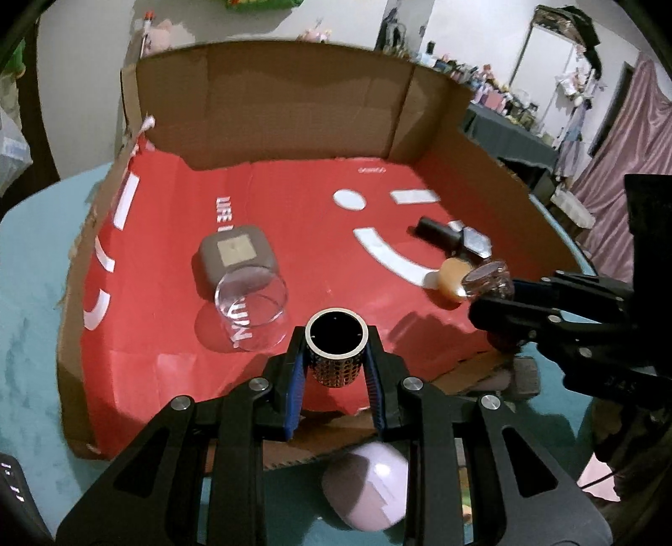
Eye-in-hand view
width of the small studded gold cylinder near (337,334)?
A: 0.094 metres B: 0.022 metres C: 0.046 metres
B: 0.022 metres
depth from camera for the small studded gold cylinder near (337,334)
A: 0.192 metres B: 0.069 metres C: 0.115 metres D: 0.320 metres
C: 0.115 metres
Find the distance between the shallow cardboard box near (225,105) and the camera.
A: 0.112 metres B: 0.194 metres C: 0.338 metres
B: 0.194 metres
